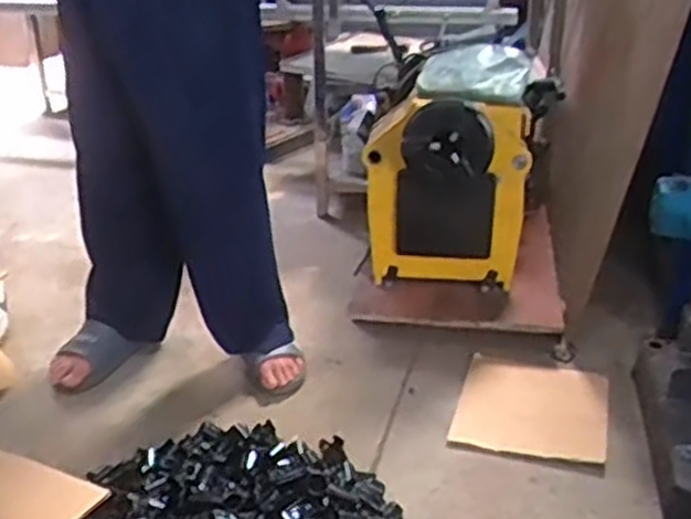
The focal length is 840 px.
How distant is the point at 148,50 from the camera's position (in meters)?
1.320

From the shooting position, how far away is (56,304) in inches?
73.43

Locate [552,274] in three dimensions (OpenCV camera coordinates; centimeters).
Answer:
(47.3, 3.4, 190.2)

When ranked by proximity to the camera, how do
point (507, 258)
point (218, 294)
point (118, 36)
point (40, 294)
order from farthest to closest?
point (40, 294), point (507, 258), point (218, 294), point (118, 36)

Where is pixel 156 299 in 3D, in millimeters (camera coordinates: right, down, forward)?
(-363, 78, 1634)

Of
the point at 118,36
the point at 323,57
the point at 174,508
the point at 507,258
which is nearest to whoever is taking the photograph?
the point at 174,508

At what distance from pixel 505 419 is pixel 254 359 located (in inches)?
18.90

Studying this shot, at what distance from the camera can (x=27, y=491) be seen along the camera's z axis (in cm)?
107.7

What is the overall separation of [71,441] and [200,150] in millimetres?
528

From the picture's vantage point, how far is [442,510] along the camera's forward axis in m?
1.228

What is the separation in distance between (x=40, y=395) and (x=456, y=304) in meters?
0.825

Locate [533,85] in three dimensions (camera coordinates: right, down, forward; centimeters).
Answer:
(45.9, -42.3, 204.1)

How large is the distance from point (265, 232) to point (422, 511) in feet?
1.934

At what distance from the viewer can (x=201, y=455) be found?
1.264m

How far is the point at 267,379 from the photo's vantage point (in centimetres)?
153.0

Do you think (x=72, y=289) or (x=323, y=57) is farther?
(x=323, y=57)

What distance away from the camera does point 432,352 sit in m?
1.655

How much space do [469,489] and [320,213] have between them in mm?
1259

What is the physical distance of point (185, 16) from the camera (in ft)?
4.296

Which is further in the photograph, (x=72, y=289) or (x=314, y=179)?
(x=314, y=179)

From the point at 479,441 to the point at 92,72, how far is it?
2.899ft

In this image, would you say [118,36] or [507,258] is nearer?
[118,36]

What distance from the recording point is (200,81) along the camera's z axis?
1362 millimetres
